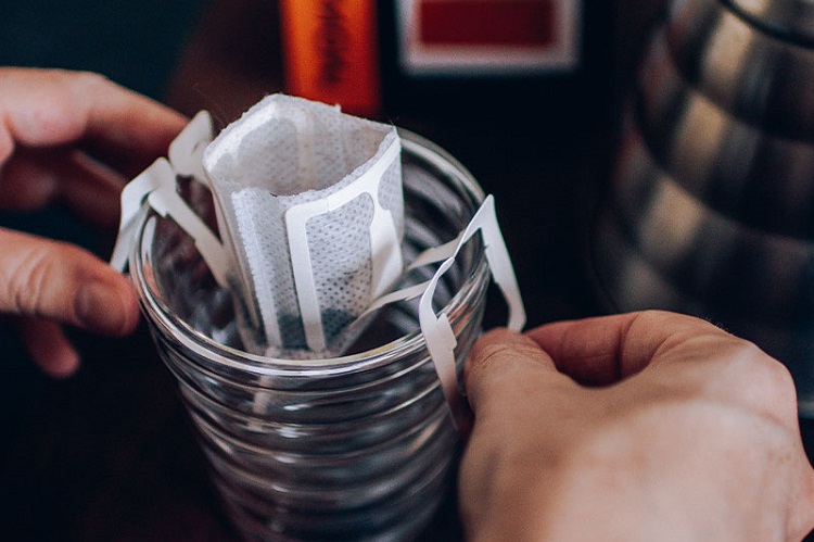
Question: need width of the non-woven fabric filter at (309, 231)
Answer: 0.062 meters

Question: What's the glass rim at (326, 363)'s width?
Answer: 0.077 meters

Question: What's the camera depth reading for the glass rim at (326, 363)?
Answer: 0.271 meters

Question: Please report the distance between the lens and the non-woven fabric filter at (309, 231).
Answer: 0.275 meters

